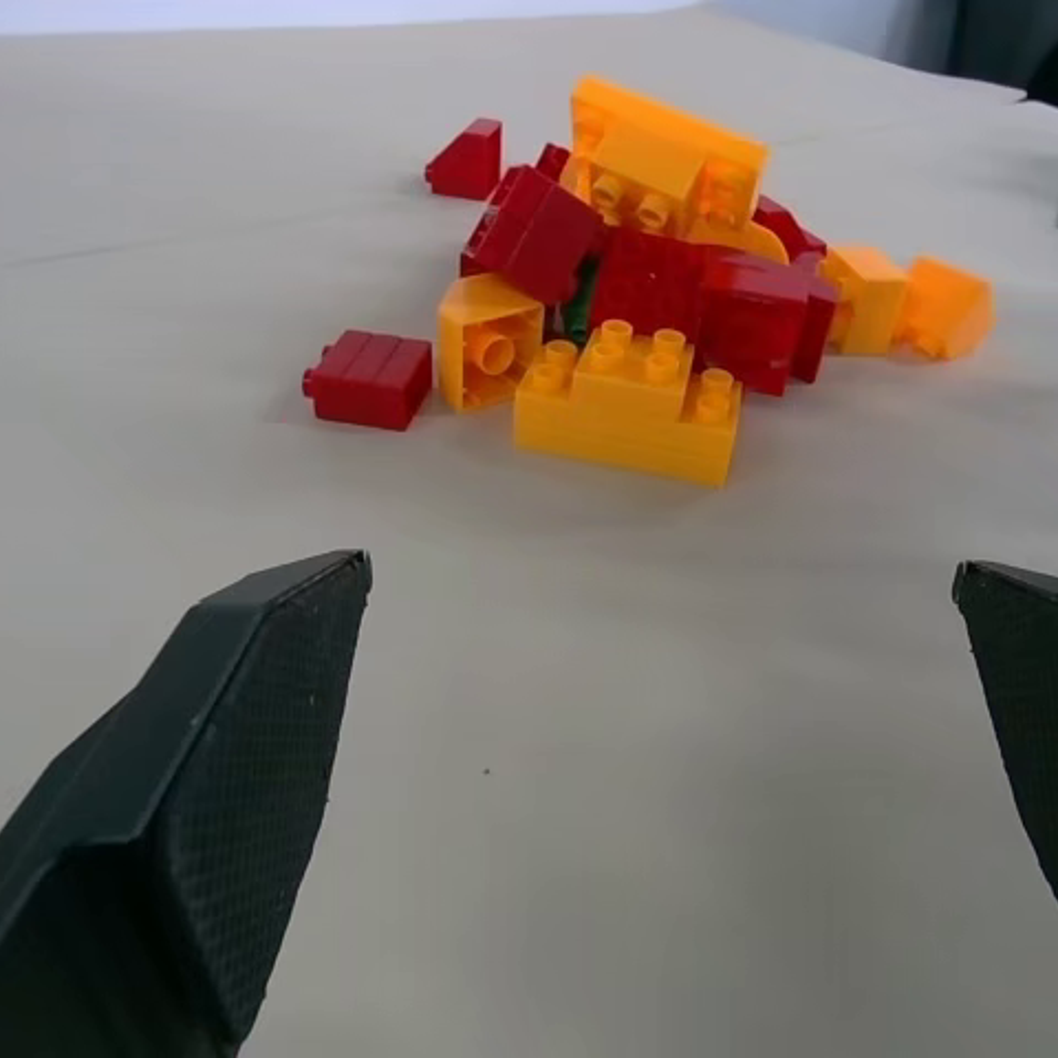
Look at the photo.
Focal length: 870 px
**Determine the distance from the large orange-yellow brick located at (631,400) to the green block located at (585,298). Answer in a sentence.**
The Euclidean distance from the large orange-yellow brick located at (631,400) to the green block located at (585,298) measures 48 millimetres.

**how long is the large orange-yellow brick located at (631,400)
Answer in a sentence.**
The real-world length of the large orange-yellow brick located at (631,400) comes to approximately 61 millimetres.

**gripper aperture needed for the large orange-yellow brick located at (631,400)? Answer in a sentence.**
The width across the large orange-yellow brick located at (631,400) works out to 39 millimetres.

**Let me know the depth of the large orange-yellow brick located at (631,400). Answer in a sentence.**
The camera depth at the large orange-yellow brick located at (631,400) is 236 millimetres.

